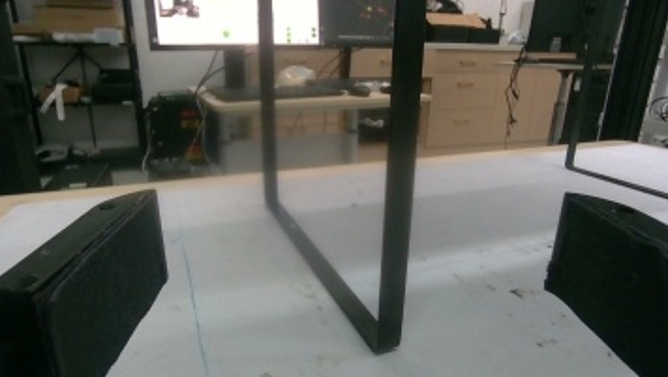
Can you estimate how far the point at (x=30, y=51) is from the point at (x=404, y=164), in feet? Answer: Approximately 10.5 feet.
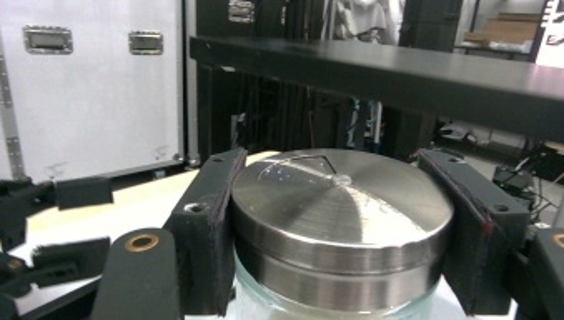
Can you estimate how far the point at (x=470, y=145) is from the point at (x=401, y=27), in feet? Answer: Approximately 3.7 feet.
